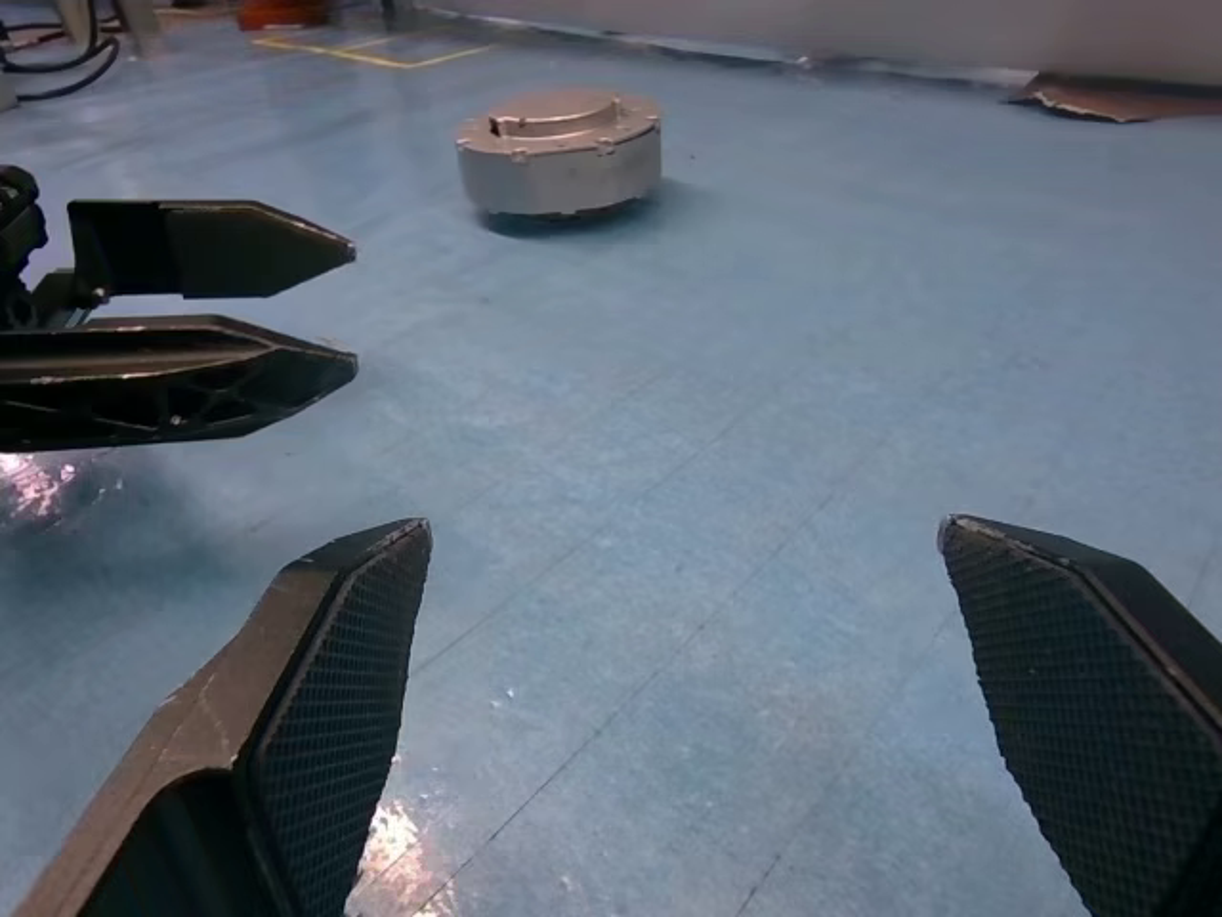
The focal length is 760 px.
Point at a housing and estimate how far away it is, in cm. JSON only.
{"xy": [558, 155], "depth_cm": 34.1}
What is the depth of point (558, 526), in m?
0.206
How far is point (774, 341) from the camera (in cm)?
27.4
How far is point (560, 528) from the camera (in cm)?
20.5
